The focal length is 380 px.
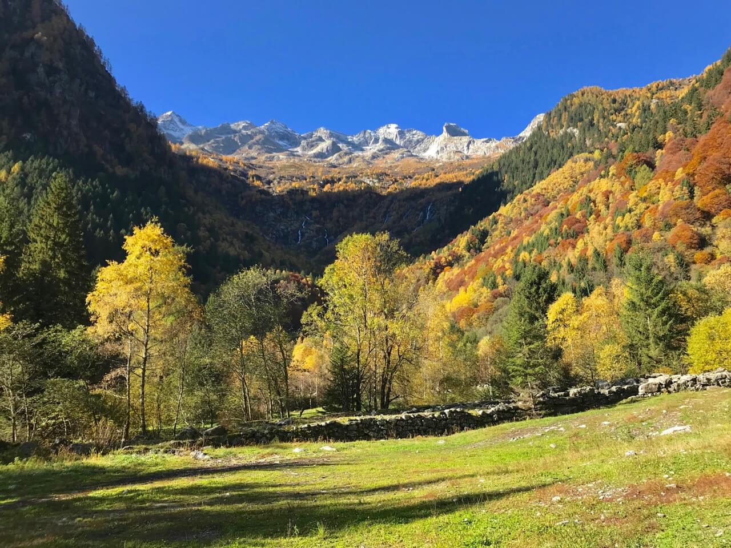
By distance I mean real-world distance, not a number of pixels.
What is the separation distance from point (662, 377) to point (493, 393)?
91.3 ft

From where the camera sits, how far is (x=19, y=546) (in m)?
6.64

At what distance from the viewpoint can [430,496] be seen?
8797 mm

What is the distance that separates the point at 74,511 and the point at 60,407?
1465 centimetres

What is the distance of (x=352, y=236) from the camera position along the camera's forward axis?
3112 cm

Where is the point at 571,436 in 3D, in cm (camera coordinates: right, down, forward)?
(873, 689, 1625)

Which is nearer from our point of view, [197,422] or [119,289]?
[119,289]

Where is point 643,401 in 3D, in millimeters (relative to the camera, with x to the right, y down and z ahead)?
(17306, 7915, 23938)

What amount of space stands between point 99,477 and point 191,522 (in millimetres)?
8402

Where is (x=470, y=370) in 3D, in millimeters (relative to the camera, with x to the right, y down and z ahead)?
(16097, 14781, 59031)

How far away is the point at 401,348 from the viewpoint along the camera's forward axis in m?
32.7

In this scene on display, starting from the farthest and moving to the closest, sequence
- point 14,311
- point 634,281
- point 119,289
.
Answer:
point 634,281, point 14,311, point 119,289

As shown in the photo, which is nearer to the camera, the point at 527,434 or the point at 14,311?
the point at 527,434

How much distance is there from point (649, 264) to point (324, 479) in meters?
52.4

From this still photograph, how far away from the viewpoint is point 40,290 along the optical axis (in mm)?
43312

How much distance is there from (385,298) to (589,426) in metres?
16.1

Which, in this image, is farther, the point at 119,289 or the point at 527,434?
the point at 119,289

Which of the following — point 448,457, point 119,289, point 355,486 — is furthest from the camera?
point 119,289

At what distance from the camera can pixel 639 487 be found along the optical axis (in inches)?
273

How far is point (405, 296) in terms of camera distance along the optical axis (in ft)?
103

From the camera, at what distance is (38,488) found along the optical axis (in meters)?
12.1

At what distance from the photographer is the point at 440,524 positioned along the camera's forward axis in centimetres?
672

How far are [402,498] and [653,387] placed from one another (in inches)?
1015
